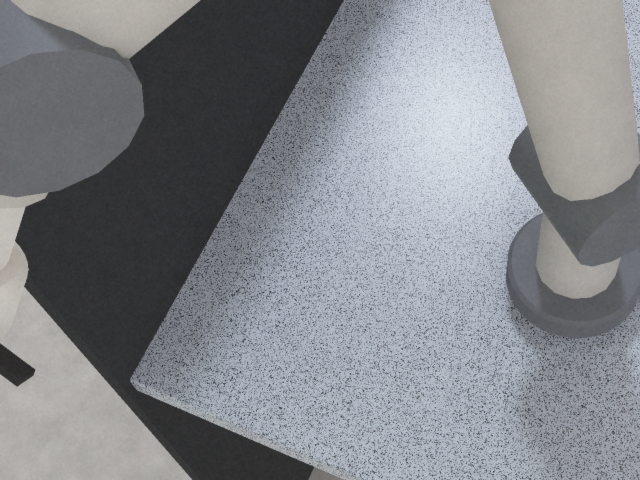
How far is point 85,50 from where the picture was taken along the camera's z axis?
451 mm

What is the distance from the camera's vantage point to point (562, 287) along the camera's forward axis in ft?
3.066

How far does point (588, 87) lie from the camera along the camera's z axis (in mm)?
628

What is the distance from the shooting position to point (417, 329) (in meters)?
0.987

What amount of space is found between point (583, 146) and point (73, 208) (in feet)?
1.291

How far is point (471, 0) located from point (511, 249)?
13.68 inches

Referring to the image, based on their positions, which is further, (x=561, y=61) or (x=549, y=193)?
(x=549, y=193)

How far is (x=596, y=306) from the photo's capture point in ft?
3.079

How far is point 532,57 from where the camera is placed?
23.64 inches

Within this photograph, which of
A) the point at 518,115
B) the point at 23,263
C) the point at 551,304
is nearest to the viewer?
the point at 23,263

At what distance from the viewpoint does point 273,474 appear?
1.592 m

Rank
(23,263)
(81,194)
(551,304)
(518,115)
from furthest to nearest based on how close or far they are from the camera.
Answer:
(518,115), (551,304), (81,194), (23,263)

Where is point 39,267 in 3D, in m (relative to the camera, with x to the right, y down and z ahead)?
(-0.218, 0.021, 0.785)

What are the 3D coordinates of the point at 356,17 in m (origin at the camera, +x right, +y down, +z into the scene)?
(0.043, -0.260, 1.183)

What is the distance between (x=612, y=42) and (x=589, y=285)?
1.195ft

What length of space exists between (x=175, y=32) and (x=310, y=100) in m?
0.298

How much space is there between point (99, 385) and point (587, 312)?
1237 mm

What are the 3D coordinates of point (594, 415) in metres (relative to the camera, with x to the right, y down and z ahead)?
(0.251, 0.161, 0.926)

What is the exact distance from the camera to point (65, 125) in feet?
1.584

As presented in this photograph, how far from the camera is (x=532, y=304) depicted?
94.8 centimetres

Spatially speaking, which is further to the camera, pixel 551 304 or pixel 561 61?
pixel 551 304

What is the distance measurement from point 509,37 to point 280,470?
114.8cm
